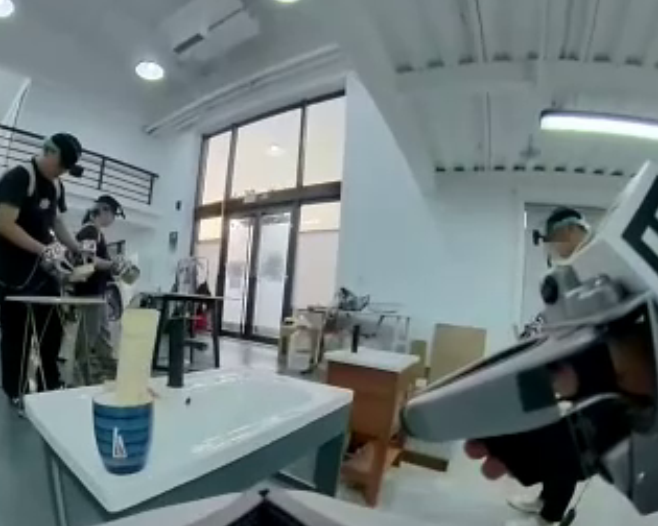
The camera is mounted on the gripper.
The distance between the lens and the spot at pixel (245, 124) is 240.4 in.
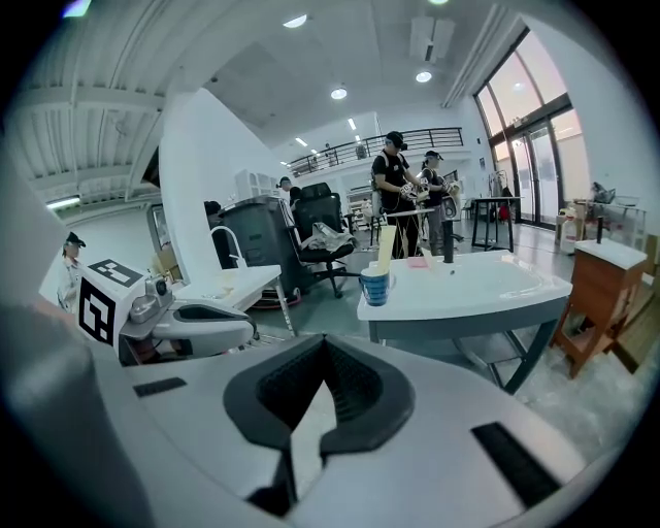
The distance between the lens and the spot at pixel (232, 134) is 85.2 in.
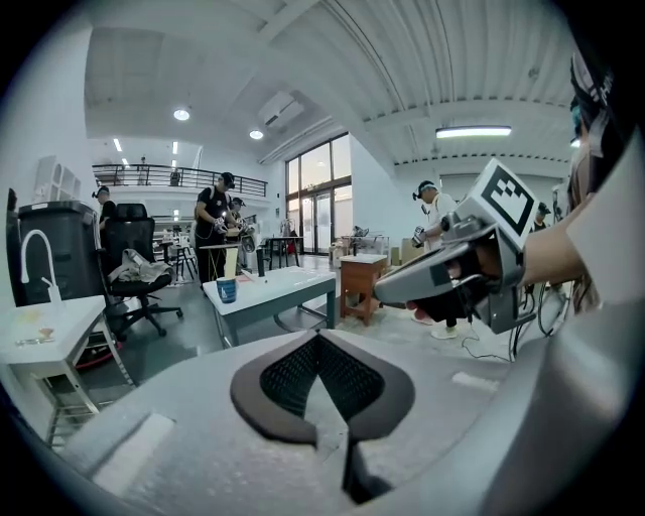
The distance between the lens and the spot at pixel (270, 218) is 251.0 in.
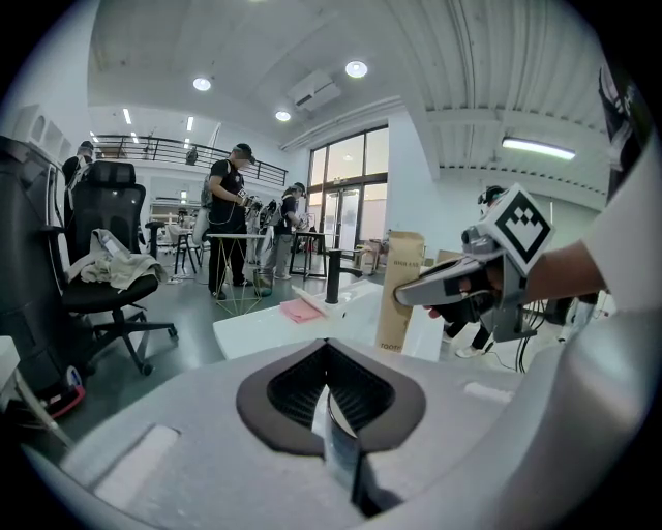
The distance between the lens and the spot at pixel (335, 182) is 198.4 in.
